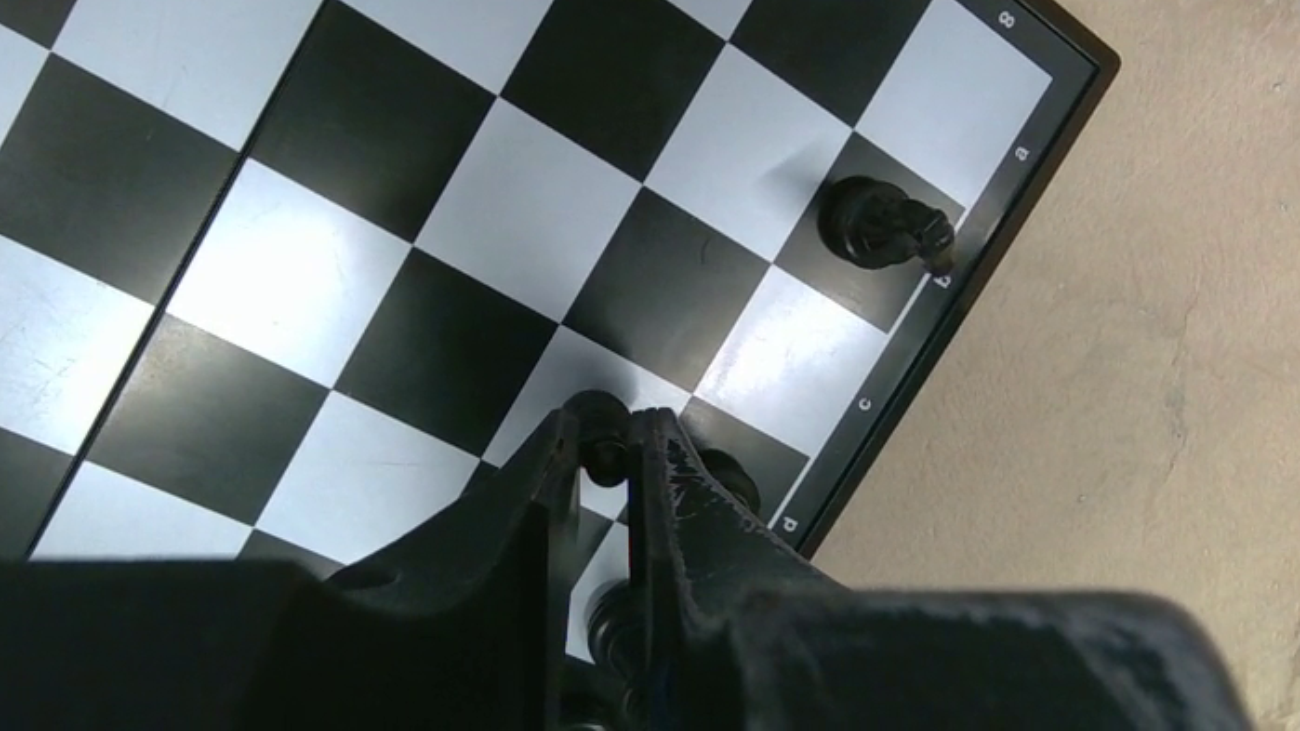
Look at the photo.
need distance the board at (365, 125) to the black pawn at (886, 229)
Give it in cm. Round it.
Somewhere around 10 cm.
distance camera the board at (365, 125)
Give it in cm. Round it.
I'd say 14 cm.
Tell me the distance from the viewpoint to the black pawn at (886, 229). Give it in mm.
I'd estimate 159 mm.
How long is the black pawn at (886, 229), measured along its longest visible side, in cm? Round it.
About 3 cm, I think.
